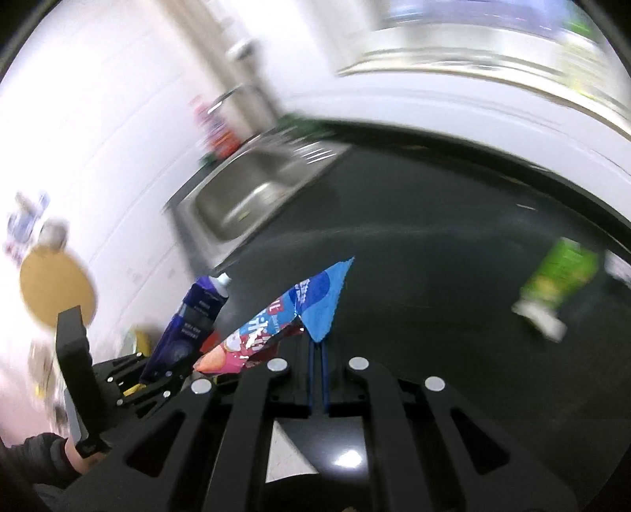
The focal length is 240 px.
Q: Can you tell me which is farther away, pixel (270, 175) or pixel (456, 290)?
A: Looks like pixel (270, 175).
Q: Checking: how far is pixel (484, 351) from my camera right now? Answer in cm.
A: Its depth is about 20.0 centimetres.
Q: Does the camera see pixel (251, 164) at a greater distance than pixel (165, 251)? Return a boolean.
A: false
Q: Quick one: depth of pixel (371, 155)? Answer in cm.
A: I'd say 47.1 centimetres.
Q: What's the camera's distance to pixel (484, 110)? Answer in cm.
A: 25.4 centimetres or so.
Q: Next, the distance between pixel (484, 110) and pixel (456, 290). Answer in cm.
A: Around 28.5 centimetres, point to point.
